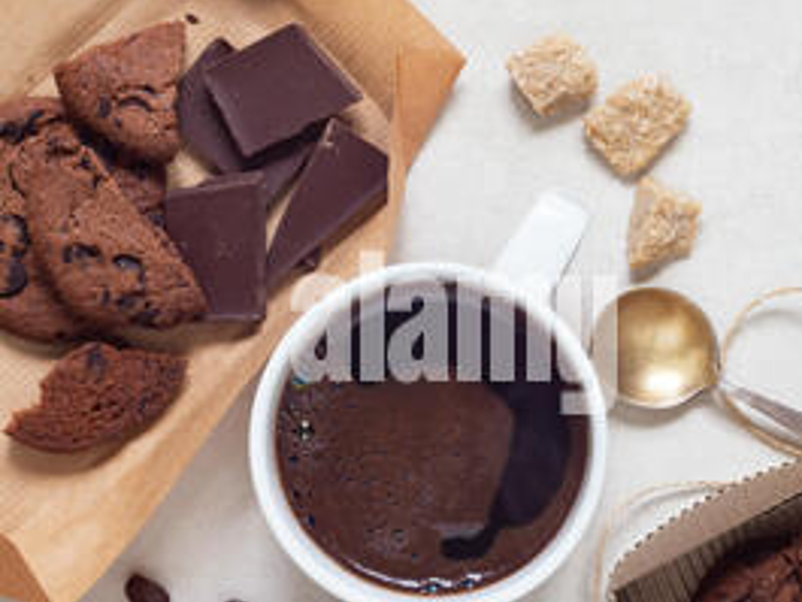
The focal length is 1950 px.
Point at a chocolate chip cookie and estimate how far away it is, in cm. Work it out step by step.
Location: (104, 246)
Edges: (46, 149), (167, 328)
Size in pixels = √((167 - 46)² + (328 - 149)²) = 216 px
True size ≈ 5.5 cm
Depth = focal length × true size / size in pixels = 1950 × 5.5 / 216 = 49.7 cm
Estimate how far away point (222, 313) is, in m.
0.500
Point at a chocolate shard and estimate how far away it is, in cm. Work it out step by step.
Location: (219, 137)
Edges: (183, 80), (285, 186)
Size in pixels = √((285 - 183)² + (186 - 80)²) = 147 px
True size ≈ 3.8 cm
Depth = focal length × true size / size in pixels = 1950 × 3.8 / 147 = 50.4 cm
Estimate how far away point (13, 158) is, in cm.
50.1
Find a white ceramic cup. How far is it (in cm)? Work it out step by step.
Location: (497, 282)
Edges: (334, 594), (570, 201)
Size in pixels = √((570 - 334)² + (594 - 201)²) = 458 px
True size ≈ 11.6 cm
Depth = focal length × true size / size in pixels = 1950 × 11.6 / 458 = 49.4 cm
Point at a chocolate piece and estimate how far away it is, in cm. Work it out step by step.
Location: (328, 198)
Edges: (270, 285), (367, 143)
Size in pixels = √((367 - 270)² + (285 - 143)²) = 172 px
True size ≈ 4.4 cm
Depth = focal length × true size / size in pixels = 1950 × 4.4 / 172 = 49.9 cm
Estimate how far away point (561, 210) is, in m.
0.516
